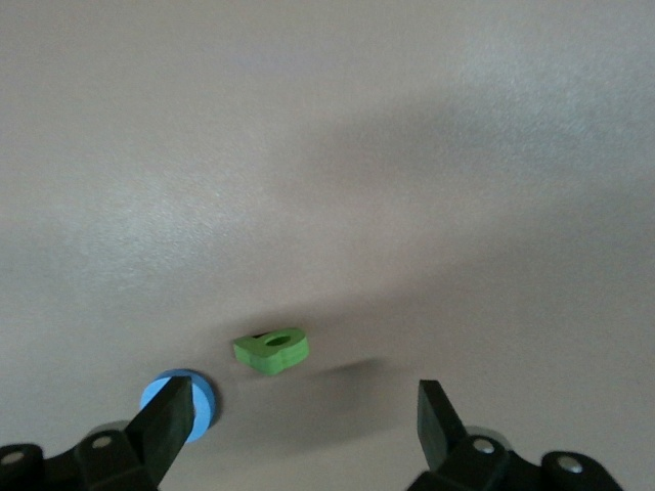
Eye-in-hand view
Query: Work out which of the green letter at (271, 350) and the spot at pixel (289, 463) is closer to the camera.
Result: The green letter at (271, 350).
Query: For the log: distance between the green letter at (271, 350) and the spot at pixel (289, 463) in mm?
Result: Roughly 70 millimeters.
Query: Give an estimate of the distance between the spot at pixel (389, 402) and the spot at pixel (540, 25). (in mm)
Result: Roughly 170 millimeters.
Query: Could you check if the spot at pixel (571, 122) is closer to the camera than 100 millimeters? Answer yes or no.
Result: No.
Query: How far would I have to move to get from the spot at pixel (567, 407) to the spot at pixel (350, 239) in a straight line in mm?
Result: Roughly 126 millimeters.
